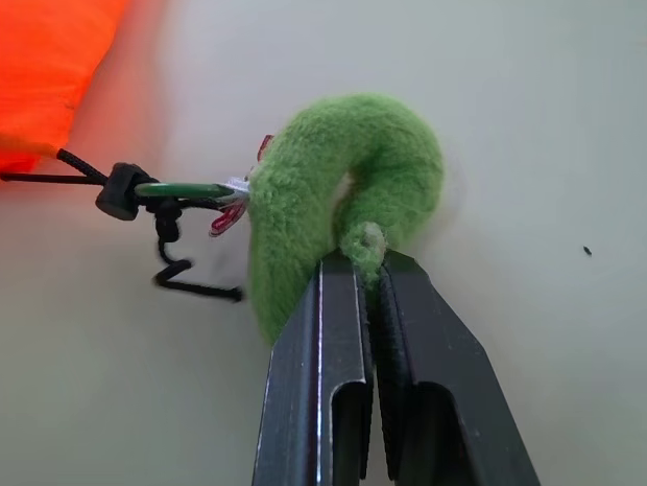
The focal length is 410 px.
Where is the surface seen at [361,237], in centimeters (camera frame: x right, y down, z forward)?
(0.9, -0.1, 9.3)

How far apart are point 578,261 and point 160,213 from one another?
10.5 centimetres

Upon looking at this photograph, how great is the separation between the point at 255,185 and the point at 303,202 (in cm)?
1.1

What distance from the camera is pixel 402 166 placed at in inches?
3.92

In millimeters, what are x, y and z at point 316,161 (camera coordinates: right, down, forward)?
(-2, -19, 94)

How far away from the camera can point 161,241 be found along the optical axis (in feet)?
0.369

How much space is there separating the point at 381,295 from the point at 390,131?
4.1 cm

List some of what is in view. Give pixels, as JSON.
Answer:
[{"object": "taut black cord", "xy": [82, 165]}]

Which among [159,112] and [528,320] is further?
[159,112]

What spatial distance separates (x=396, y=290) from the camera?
0.075 m

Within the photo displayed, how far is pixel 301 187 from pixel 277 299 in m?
0.025

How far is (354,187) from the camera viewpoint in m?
0.103

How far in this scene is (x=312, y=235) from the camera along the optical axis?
0.299ft

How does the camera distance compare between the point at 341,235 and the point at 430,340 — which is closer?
the point at 430,340

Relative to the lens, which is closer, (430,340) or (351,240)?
(430,340)

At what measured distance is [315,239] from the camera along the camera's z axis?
0.091m

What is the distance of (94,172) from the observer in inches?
4.73

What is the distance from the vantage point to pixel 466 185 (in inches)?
4.65
